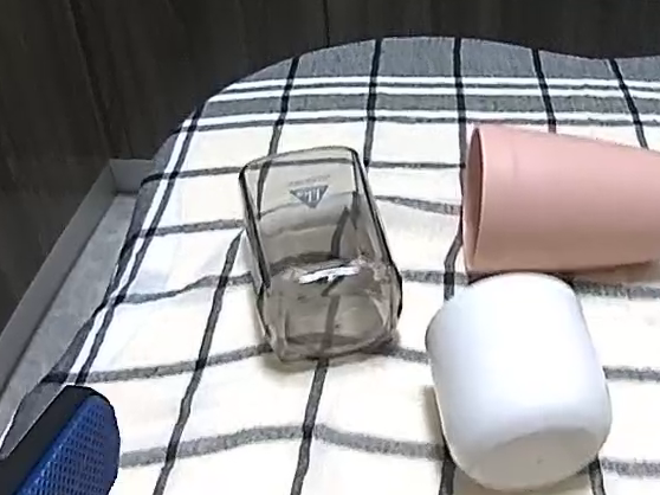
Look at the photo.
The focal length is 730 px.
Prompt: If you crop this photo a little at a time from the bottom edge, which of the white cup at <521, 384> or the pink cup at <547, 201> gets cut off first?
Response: The white cup.

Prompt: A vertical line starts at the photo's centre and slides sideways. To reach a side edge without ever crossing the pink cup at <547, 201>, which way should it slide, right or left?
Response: Left.

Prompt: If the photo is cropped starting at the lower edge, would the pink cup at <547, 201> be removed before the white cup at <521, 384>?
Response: No.

